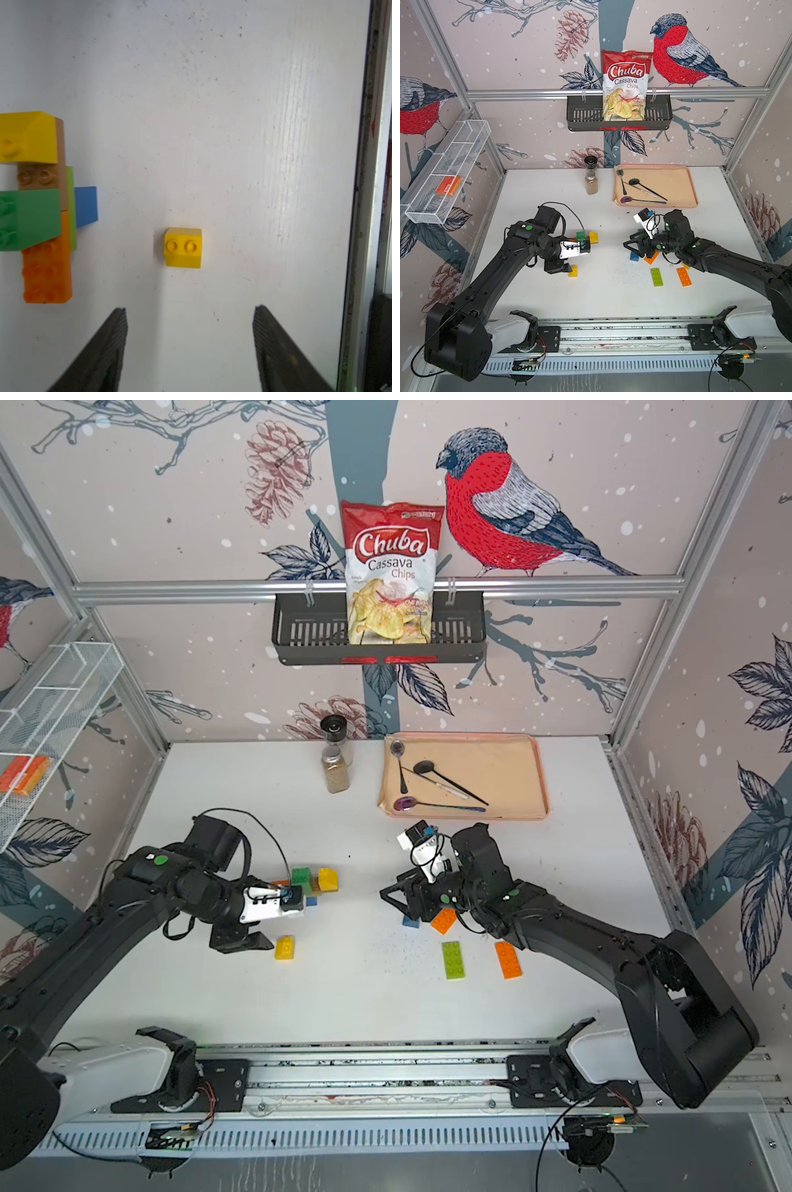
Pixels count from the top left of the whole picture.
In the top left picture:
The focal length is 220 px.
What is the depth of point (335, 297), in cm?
20.7
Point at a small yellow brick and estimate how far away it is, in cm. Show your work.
Position in the image: (183, 248)
Opposite edges: (164, 246), (202, 249)
Span in the image = sqrt((202 - 164)^2 + (249 - 246)^2) = 38 px
Physical span ≈ 3.2 cm
Depth = focal length * physical span / span in the image = 220 * 3.2 / 38 = 18.5 cm
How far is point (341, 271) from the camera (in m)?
0.205
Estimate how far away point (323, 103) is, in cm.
20.0
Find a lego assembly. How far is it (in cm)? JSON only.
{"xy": [27, 203], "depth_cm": 12.9}
